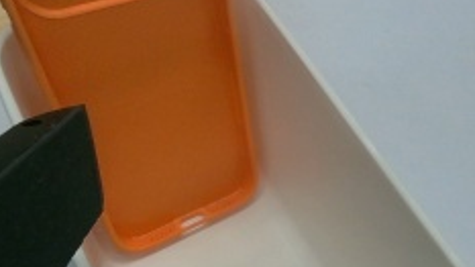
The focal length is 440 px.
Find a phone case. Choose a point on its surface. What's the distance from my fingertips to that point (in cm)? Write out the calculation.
Where the fingertips would meet: at (307, 142), depth ≈ 10.8 cm
Phone case: at (135, 109), depth ≈ 17.6 cm
Forward = object depth - fingertip depth = 17.6 - 10.8 = 6.8 cm
Right of the fingertips ≈ -6.5 cm
Down from the fingertips ≈ -1.6 cm
Distance = √(forward² + right² + down²) = √(6.8² + (-6.5)² + (-1.6)²) = 9.5 cm
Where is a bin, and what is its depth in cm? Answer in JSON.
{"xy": [345, 170], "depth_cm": 16.2}
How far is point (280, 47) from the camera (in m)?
0.17
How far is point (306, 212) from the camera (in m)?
0.21
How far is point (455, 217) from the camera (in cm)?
24.8
